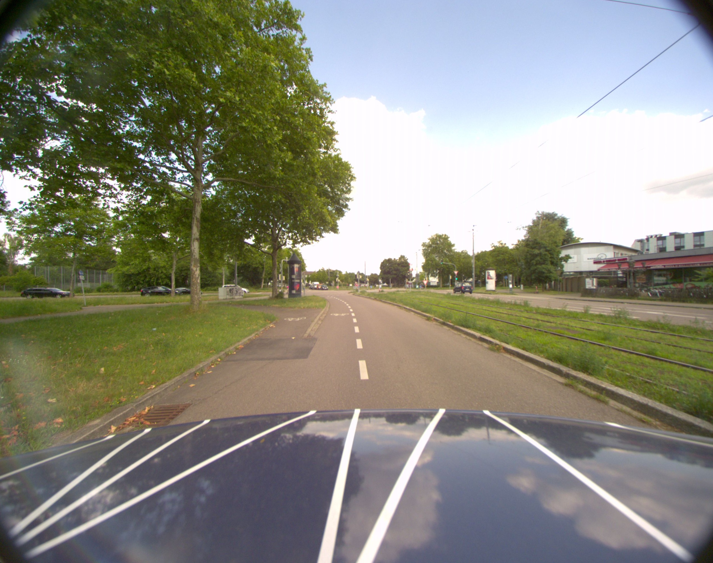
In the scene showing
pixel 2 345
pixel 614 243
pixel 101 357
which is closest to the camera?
pixel 101 357

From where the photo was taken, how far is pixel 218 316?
10.9 metres

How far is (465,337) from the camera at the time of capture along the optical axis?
22.9 feet

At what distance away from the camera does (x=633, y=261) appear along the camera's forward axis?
82.7 ft

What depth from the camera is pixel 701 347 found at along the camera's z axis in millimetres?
6139

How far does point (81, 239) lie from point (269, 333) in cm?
3611

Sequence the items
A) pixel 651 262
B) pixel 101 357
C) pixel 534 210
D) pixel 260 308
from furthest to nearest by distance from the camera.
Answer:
pixel 534 210
pixel 651 262
pixel 260 308
pixel 101 357

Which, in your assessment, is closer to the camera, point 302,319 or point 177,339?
point 177,339

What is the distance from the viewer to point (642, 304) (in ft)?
61.2

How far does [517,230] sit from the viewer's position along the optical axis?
4292 centimetres

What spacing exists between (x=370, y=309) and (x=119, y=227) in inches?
1151

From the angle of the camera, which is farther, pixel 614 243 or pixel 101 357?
pixel 614 243

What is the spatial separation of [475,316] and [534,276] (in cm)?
3061

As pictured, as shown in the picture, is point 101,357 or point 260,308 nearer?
point 101,357

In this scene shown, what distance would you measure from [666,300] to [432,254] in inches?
2368

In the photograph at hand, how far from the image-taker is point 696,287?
2115 cm

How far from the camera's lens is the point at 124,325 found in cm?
855

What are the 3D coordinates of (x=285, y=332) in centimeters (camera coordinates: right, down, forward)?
(-244, 163, 843)

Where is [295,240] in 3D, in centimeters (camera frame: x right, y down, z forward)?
(-644, -455, 2595)

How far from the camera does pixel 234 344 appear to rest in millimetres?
6505

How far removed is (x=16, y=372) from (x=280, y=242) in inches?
921

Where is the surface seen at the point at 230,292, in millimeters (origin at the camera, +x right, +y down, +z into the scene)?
(-15147, 1003, 29747)

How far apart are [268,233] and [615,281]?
1587 inches
